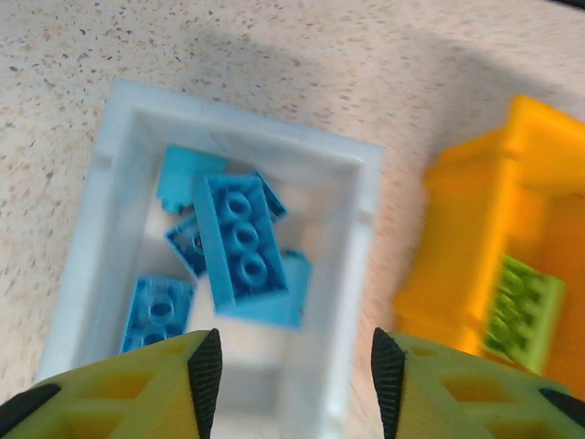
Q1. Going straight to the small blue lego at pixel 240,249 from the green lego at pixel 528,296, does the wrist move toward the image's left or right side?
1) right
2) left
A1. 2) left

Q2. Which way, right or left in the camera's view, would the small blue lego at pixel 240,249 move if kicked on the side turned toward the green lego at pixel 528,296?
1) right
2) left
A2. 2) left

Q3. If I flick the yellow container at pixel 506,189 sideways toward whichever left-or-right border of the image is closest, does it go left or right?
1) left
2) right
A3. 2) right

